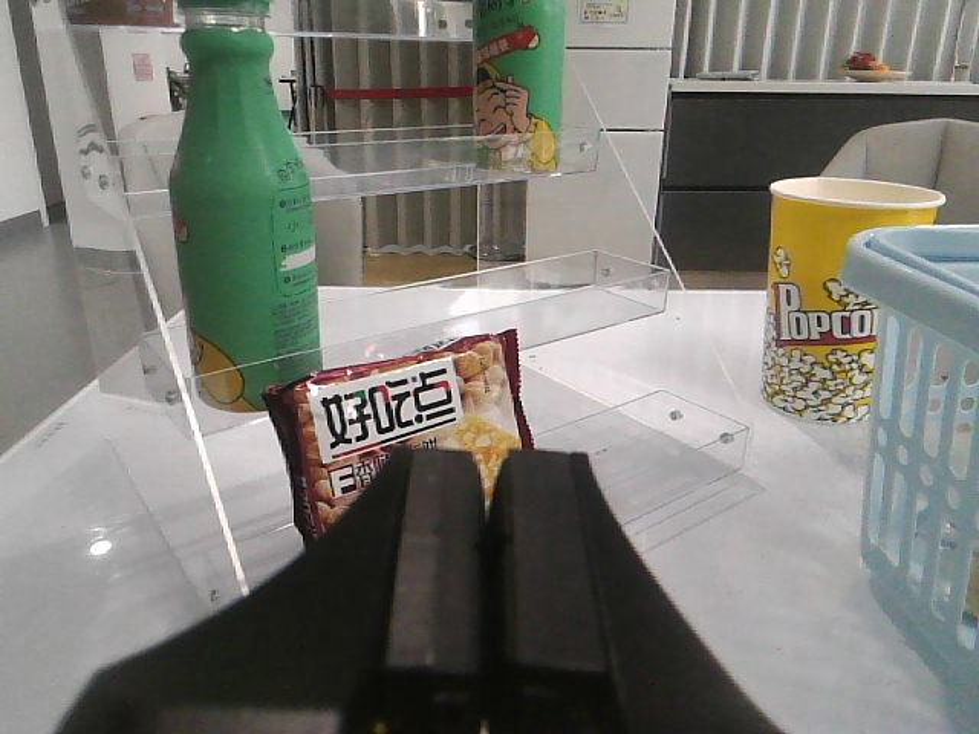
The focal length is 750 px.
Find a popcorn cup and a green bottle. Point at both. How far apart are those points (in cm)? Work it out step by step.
Popcorn cup: pixel (820, 324), depth ≈ 57.0 cm
Green bottle: pixel (239, 182), depth ≈ 34.5 cm
Gap in the image plane ≈ 37.0 cm
Depth gap = 57.0 - 34.5 = 22.5 cm
Total distance = sqrt(gap in the image plane^2 + depth gap^2) = sqrt(37.0^2 + 22.5^2) = 43.3 cm
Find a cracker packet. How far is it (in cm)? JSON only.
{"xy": [447, 396], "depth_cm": 38.9}
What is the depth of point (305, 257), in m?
0.38
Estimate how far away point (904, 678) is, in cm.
35.3
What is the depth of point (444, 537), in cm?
9.0
